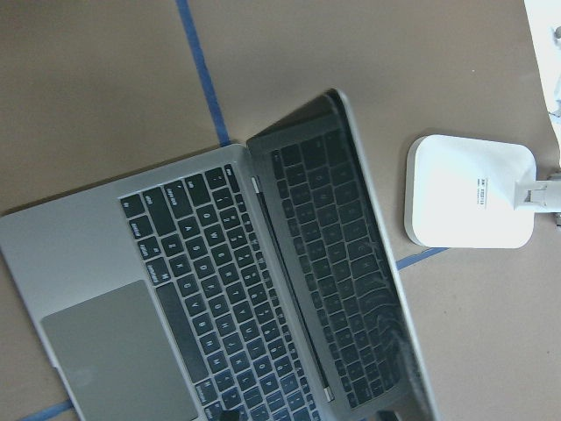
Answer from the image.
1. Is the smooth grey trackpad at 118,351 or the small sticker at 481,188 the nearer one?
the smooth grey trackpad
2. Estimate how far from the lens pixel 41,293 is.
32.6cm
3. Quick one: pixel 332,139 nearer the lens than pixel 266,393? (Y/N)
Y
4. From where this photo was taken, how far away is pixel 58,73?
32.8cm
5. What is the direct line distance between the small sticker at 481,188 and the smooth grey trackpad at 118,351?
40.0cm
6. Which one is closer up, pixel 138,385 or pixel 408,189?
pixel 138,385
7. Where along the depth axis is pixel 262,388, counting from the camera?
38.6cm
